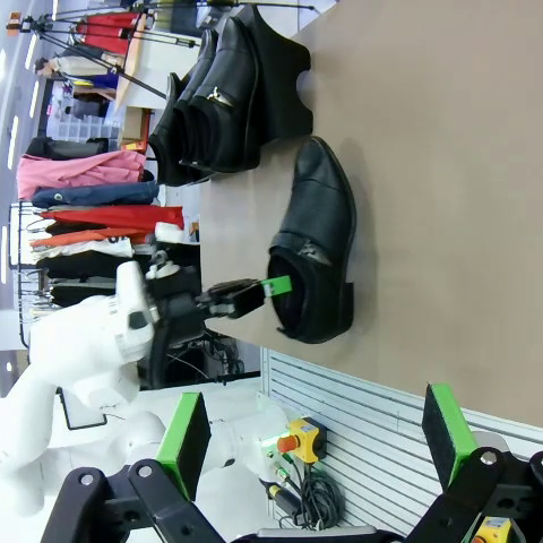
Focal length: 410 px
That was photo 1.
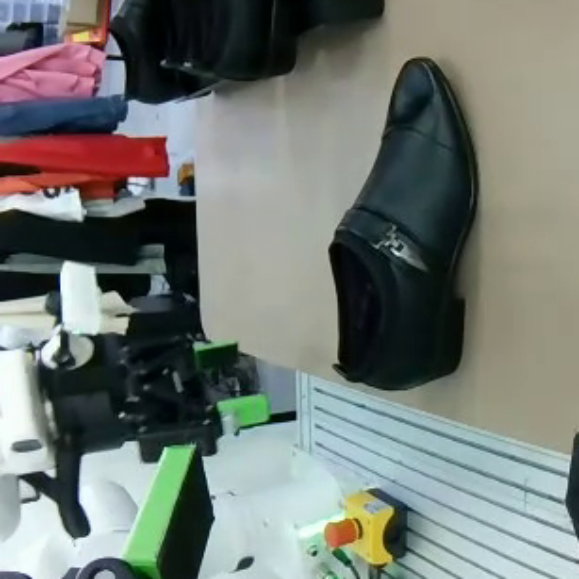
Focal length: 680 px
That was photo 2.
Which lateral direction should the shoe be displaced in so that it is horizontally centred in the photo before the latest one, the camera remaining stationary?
right

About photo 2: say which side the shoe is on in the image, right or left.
right

